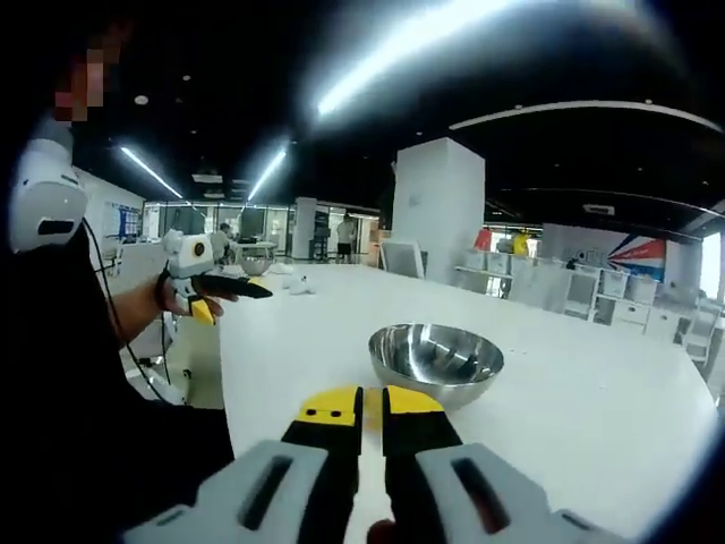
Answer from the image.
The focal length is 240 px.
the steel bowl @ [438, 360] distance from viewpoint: 36.2 centimetres
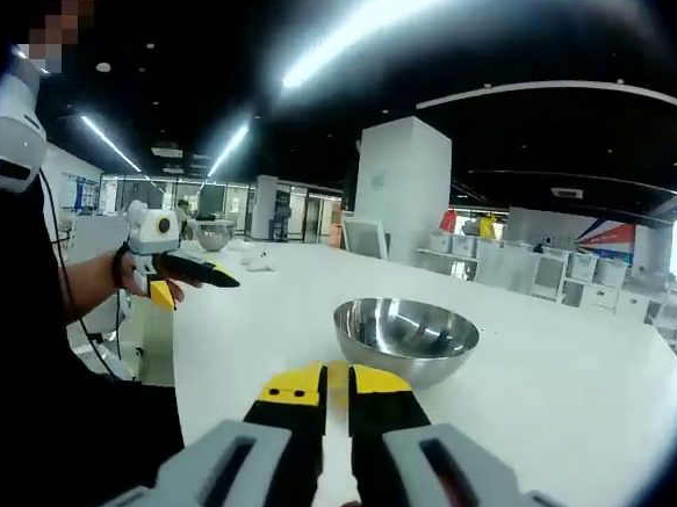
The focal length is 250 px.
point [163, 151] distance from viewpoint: 488.5 centimetres
